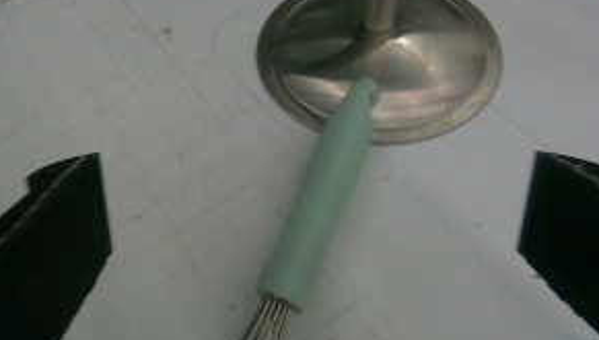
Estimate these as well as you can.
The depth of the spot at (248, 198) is 22.7 centimetres.
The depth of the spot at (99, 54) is 28.5 centimetres.
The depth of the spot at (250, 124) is 25.0 centimetres.
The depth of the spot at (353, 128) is 21.9 centimetres.
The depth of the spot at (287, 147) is 24.2 centimetres.
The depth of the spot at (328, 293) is 20.2 centimetres.
